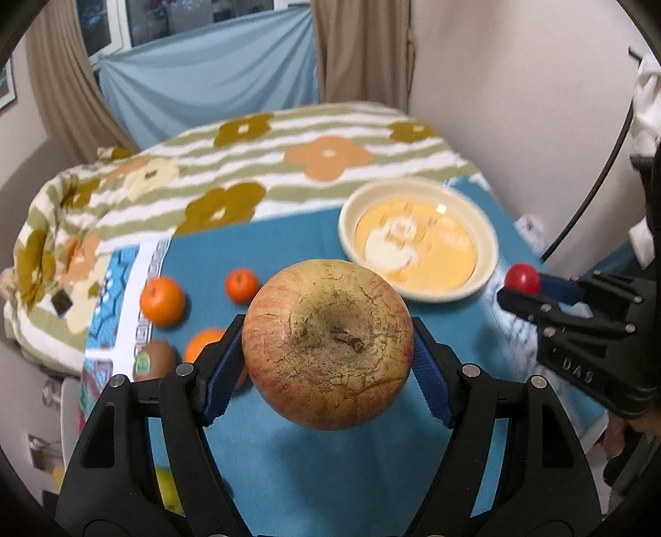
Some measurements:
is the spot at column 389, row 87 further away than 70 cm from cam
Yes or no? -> yes
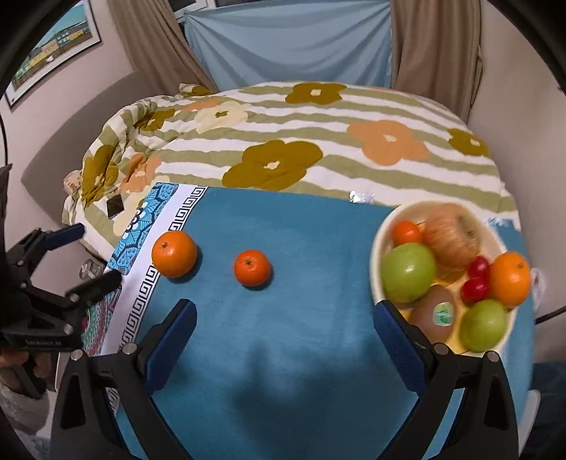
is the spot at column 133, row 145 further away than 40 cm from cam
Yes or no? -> yes
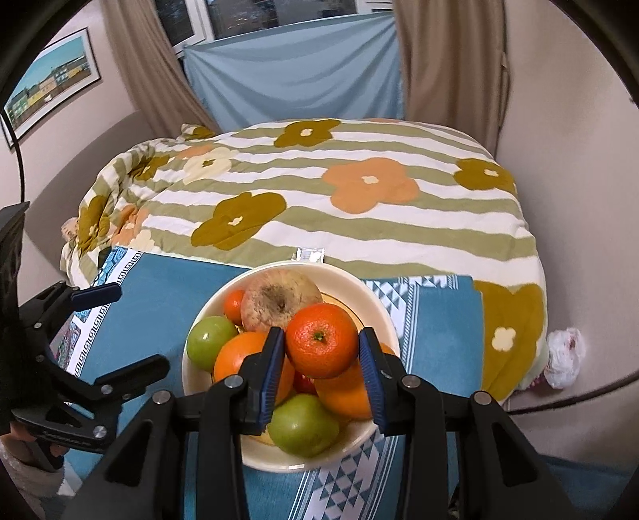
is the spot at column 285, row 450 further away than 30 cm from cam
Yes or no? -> no
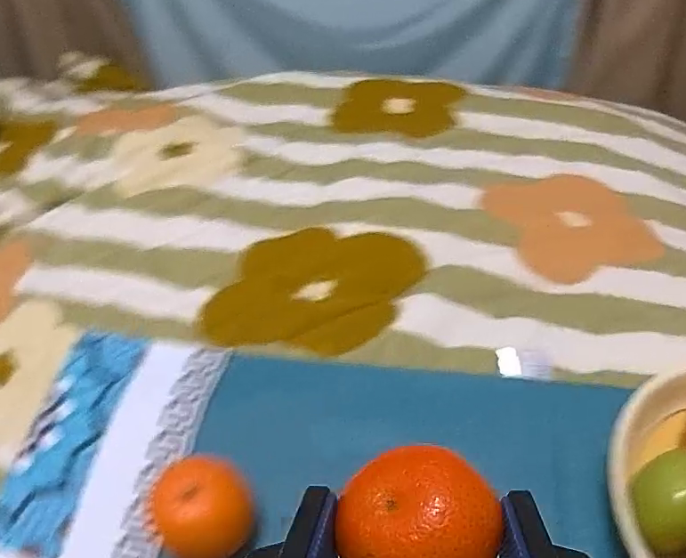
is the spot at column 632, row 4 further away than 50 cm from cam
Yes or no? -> yes
